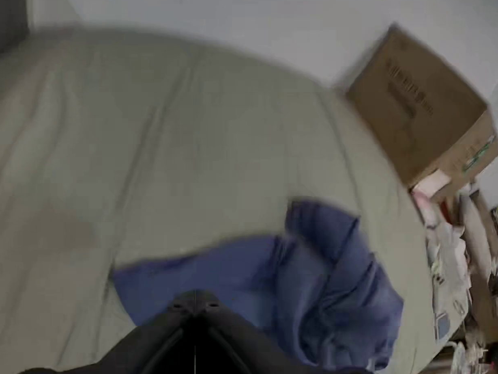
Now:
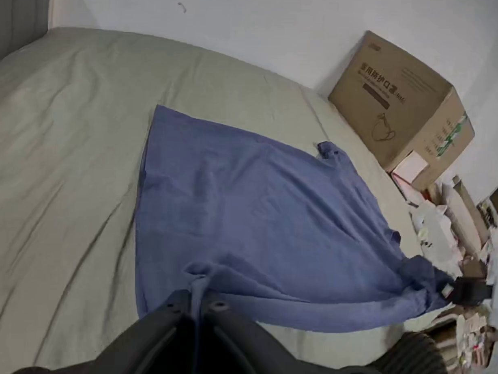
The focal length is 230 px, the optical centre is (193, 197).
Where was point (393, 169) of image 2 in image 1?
[414, 185]
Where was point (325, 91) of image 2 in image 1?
[344, 85]
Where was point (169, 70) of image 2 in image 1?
[158, 81]
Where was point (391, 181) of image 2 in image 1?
[410, 202]
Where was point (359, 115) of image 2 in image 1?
[381, 120]
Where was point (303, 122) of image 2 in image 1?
[319, 141]
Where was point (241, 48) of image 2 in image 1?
[249, 39]
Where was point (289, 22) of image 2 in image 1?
[305, 9]
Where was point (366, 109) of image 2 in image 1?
[389, 113]
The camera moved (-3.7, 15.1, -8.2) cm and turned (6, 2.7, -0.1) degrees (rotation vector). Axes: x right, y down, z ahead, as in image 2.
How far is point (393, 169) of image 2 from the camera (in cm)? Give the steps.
Same point in image 1: (414, 185)
Lens distortion: too large to triangulate
Depth ≈ 75.3 cm
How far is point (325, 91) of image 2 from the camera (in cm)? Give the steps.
Same point in image 1: (344, 85)
Lens distortion: too large to triangulate
Depth ≈ 110.4 cm
